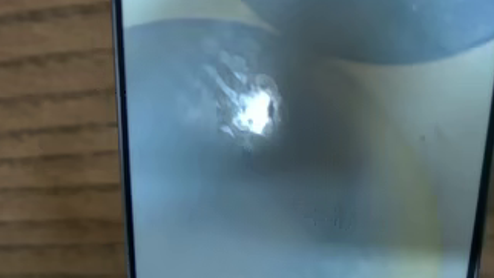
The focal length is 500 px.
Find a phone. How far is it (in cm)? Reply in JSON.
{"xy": [315, 40], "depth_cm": 9.5}
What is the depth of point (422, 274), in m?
0.108
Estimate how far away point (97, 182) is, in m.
0.113
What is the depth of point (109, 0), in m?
0.102
